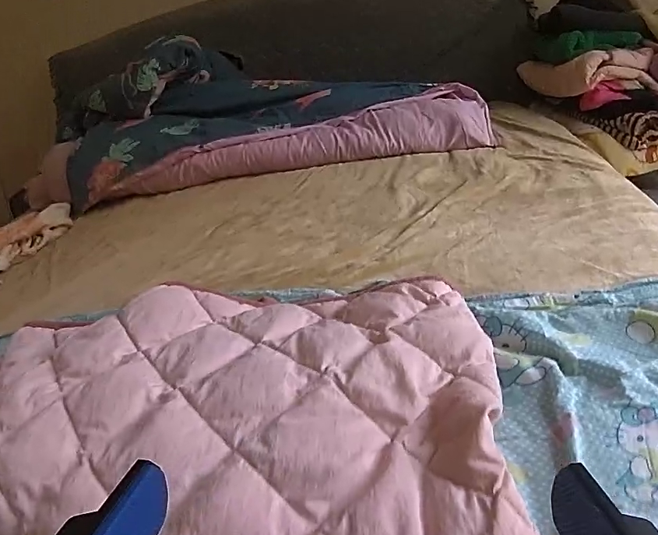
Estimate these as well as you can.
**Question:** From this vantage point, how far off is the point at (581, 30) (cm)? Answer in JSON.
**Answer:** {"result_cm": 128.9}

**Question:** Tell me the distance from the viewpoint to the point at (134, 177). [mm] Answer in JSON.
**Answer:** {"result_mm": 1231}

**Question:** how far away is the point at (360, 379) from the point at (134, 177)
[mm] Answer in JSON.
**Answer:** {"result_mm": 1139}

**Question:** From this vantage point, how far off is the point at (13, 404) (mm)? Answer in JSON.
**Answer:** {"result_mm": 303}

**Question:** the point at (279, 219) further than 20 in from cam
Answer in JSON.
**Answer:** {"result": true}

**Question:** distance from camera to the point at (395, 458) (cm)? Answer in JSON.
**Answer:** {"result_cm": 24.2}

